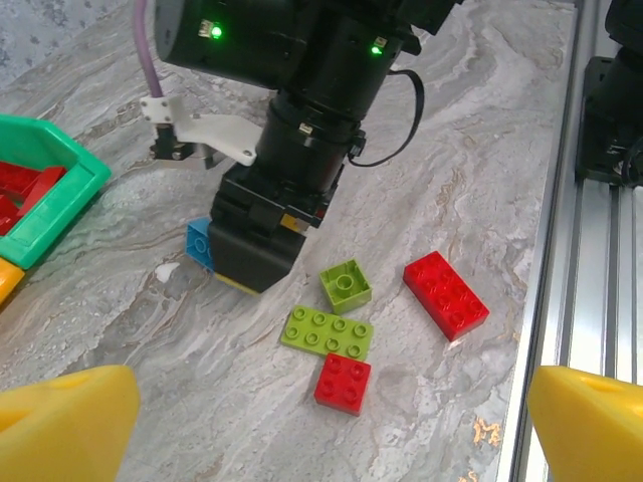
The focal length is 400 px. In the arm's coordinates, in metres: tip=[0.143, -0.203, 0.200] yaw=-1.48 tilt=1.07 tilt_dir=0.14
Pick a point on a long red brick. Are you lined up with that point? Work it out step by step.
Long red brick: pixel (446, 294)
Spot straight below the gripper: (359, 472)
Gap right in the image ~ 0.069 m
Gap up in the image ~ 0.112 m
Image right, in the arm's axes = (cos(yaw), sin(yaw)) = (cos(-1.48), sin(-1.48)) = (0.091, -0.996)
Image up, in the arm's axes = (-sin(yaw), cos(yaw)) = (0.996, 0.091)
Move = gap right * image right + gap up * image up = 0.069 * (0.091, -0.996) + 0.112 * (0.996, 0.091) = (0.118, -0.059) m
Goal = tip + move = (0.143, -0.203) + (0.118, -0.059) = (0.261, -0.262) m
Distance to move = sqrt(0.118**2 + (-0.059)**2) = 0.132 m
Lined up (within 0.02 m)? 0.132 >= 0.02, so no
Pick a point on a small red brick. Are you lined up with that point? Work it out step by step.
Small red brick: pixel (343, 383)
Spot straight below the gripper: (359, 472)
Gap right in the image ~ -0.008 m
Gap up in the image ~ 0.051 m
Image right, in the arm's axes = (cos(yaw), sin(yaw)) = (cos(-1.48), sin(-1.48)) = (0.091, -0.996)
Image up, in the arm's axes = (-sin(yaw), cos(yaw)) = (0.996, 0.091)
Move = gap right * image right + gap up * image up = -0.008 * (0.091, -0.996) + 0.051 * (0.996, 0.091) = (0.050, 0.013) m
Goal = tip + move = (0.143, -0.203) + (0.050, 0.013) = (0.193, -0.190) m
Distance to move = sqrt(0.050**2 + 0.013**2) = 0.052 m
Lined up (within 0.02 m)? 0.052 >= 0.02, so no
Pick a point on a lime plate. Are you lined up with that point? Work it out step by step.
Lime plate: pixel (326, 334)
Spot straight below the gripper: (359, 472)
Gap right in the image ~ -0.021 m
Gap up in the image ~ 0.088 m
Image right, in the arm's axes = (cos(yaw), sin(yaw)) = (cos(-1.48), sin(-1.48)) = (0.091, -0.996)
Image up, in the arm's axes = (-sin(yaw), cos(yaw)) = (0.996, 0.091)
Move = gap right * image right + gap up * image up = -0.021 * (0.091, -0.996) + 0.088 * (0.996, 0.091) = (0.086, 0.029) m
Goal = tip + move = (0.143, -0.203) + (0.086, 0.029) = (0.229, -0.174) m
Distance to move = sqrt(0.086**2 + 0.029**2) = 0.091 m
Lined up (within 0.02 m)? 0.091 >= 0.02, so no
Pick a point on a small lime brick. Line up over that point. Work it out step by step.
Small lime brick: pixel (346, 285)
Spot straight below the gripper: (359, 472)
Gap right in the image ~ -0.005 m
Gap up in the image ~ 0.128 m
Image right, in the arm's axes = (cos(yaw), sin(yaw)) = (cos(-1.48), sin(-1.48)) = (0.091, -0.996)
Image up, in the arm's axes = (-sin(yaw), cos(yaw)) = (0.996, 0.091)
Move = gap right * image right + gap up * image up = -0.005 * (0.091, -0.996) + 0.128 * (0.996, 0.091) = (0.127, 0.017) m
Goal = tip + move = (0.143, -0.203) + (0.127, 0.017) = (0.270, -0.186) m
Distance to move = sqrt(0.127**2 + 0.017**2) = 0.128 m
Lined up to begin with (within 0.02 m)? 0.128 >= 0.02, so no
